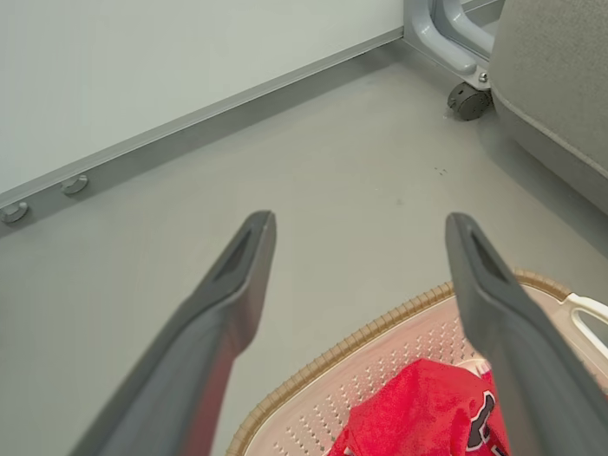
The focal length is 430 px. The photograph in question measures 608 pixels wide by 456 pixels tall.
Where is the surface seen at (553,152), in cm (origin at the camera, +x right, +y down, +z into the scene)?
(28.1, -8.5, 44.7)

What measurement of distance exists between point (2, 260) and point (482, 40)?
2.440ft

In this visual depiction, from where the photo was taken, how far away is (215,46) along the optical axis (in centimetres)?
54.6

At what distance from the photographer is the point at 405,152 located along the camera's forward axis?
1.951 feet

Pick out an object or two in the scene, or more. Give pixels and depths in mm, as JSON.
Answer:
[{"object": "basket", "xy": [558, 302], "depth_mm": 299}, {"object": "floor rail", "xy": [80, 165], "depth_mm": 569}, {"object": "clothing", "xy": [417, 449], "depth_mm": 308}]

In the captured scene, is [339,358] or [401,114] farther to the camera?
[401,114]

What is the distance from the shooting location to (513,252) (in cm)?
47.6

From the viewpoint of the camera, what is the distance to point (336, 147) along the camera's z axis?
2.035ft

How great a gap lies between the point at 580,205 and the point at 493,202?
10.5cm

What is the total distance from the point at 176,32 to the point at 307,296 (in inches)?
13.73

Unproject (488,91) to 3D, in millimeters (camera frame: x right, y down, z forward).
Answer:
(267, -197, 580)

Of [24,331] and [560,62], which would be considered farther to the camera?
[24,331]

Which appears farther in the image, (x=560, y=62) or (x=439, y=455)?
(x=560, y=62)

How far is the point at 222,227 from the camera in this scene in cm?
56.2

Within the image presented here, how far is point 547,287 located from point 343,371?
0.533 ft

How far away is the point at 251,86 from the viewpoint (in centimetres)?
61.1

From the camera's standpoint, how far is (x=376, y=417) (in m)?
0.323

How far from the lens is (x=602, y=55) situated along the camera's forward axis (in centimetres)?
34.0
